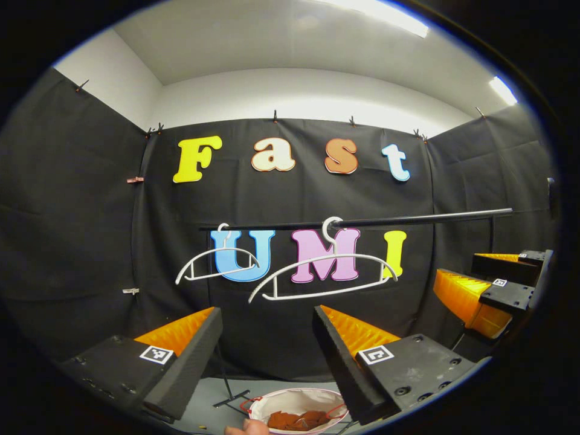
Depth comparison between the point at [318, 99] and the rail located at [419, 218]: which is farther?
the point at [318, 99]

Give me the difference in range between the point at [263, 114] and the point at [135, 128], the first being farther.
15.7 inches

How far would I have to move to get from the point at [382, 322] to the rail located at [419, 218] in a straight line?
34.9 inches

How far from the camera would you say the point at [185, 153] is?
38.7 inches

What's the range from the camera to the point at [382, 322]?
36.2 inches

